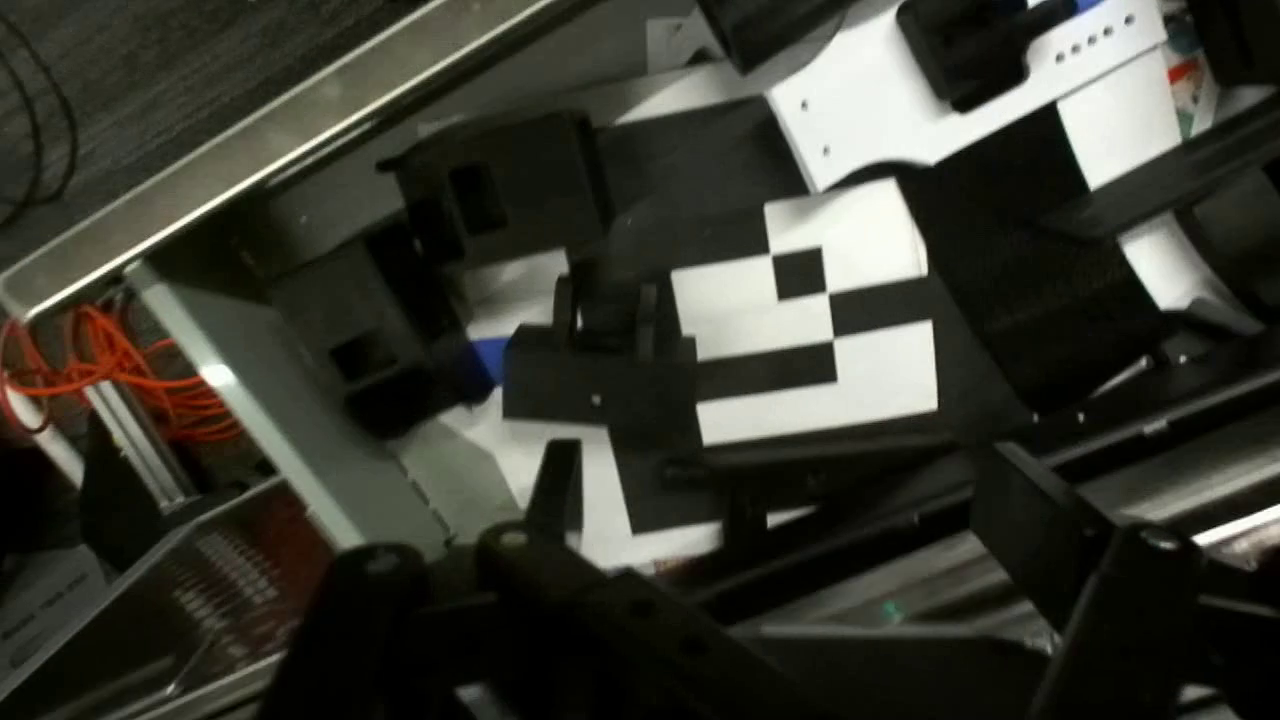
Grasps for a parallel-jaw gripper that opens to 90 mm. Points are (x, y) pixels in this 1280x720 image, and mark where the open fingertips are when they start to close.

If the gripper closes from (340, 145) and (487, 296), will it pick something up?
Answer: Yes

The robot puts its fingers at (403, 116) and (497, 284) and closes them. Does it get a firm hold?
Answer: Yes

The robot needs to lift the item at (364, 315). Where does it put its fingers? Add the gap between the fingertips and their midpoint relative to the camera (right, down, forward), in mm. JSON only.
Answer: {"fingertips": [[397, 121], [478, 286]], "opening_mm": 68, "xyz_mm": [-79, -61, 284]}

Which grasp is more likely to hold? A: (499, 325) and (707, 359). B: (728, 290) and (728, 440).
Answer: A

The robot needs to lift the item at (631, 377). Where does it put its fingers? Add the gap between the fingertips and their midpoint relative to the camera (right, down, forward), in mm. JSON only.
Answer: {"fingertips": [[499, 333], [709, 353]], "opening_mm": 88, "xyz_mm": [-16, -9, 308]}

